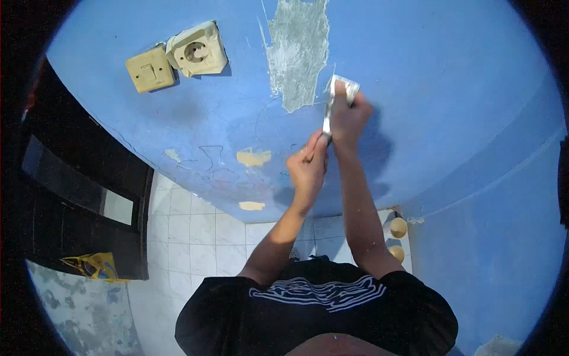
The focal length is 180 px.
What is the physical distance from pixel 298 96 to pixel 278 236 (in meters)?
0.29

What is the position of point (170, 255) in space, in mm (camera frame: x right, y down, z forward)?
(-1371, 817, 1562)

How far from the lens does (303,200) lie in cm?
35.5

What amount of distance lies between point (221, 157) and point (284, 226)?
0.940 ft

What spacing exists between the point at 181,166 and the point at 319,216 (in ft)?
3.92

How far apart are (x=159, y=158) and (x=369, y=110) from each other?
1.925 feet

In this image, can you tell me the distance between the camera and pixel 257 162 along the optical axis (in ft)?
1.85

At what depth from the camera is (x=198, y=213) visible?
1.71 m

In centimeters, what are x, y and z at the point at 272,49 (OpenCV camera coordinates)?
(-3.3, -20.0, 22.2)

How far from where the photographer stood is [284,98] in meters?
0.33

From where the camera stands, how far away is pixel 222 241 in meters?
1.59

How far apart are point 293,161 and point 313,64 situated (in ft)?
0.59

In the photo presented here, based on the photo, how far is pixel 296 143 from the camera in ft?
1.59

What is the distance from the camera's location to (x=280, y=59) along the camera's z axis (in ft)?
0.79

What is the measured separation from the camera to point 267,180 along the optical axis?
714 mm

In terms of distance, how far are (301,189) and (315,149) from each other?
0.260 ft

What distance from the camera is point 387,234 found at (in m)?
1.42

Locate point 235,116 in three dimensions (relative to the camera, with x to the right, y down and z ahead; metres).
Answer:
(-0.124, -0.140, 0.359)
